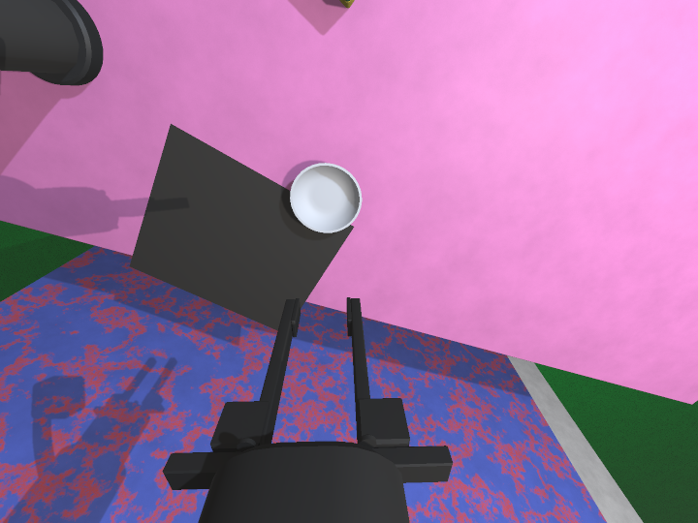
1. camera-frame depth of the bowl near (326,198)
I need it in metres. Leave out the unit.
0.403
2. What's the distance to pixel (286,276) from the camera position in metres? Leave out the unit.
0.467
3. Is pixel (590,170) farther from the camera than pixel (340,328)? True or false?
False
